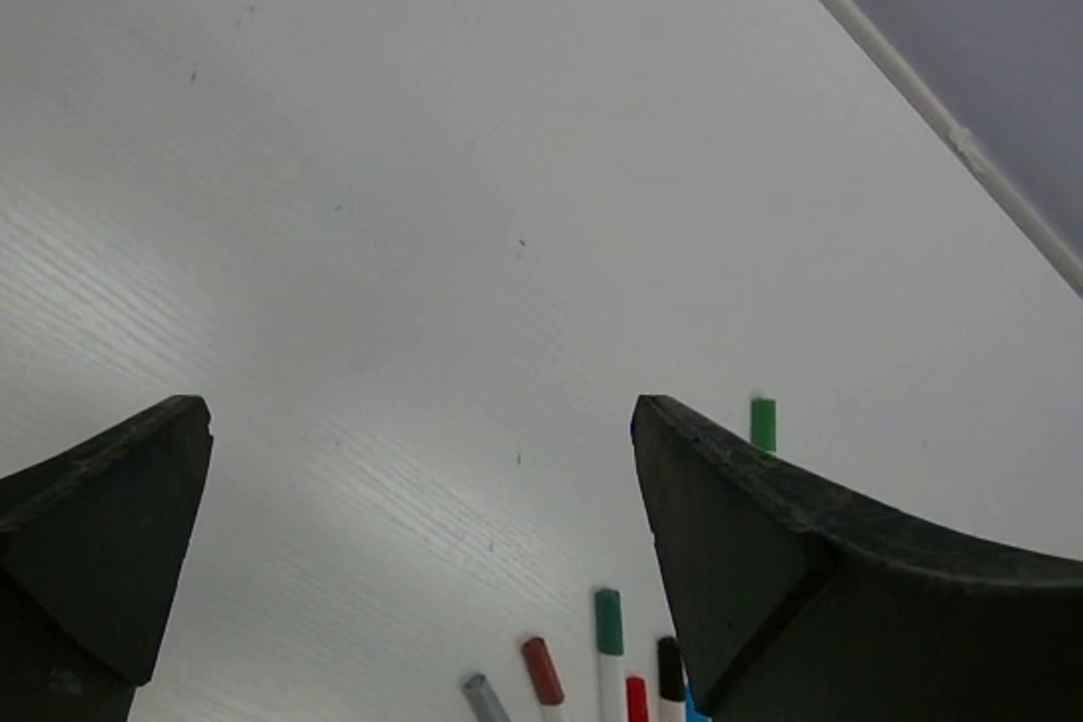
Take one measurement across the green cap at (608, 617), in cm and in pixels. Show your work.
Real size ~ 3.2 cm
Edge pixels: (606, 588), (611, 654)
Size in the image = sqrt((611 - 606)**2 + (654 - 588)**2) = 66 px
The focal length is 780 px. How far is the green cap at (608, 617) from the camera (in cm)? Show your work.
Depth = focal length * real size / size in the image = 780 * 3.2 / 66 = 37.8 cm
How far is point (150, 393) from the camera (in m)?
0.314
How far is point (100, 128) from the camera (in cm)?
31.3
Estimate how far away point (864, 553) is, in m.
0.073
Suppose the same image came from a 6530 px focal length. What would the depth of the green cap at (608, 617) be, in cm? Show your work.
Depth = focal length * real size / size in the image = 6530 * 3.2 / 66 = 316.6 cm
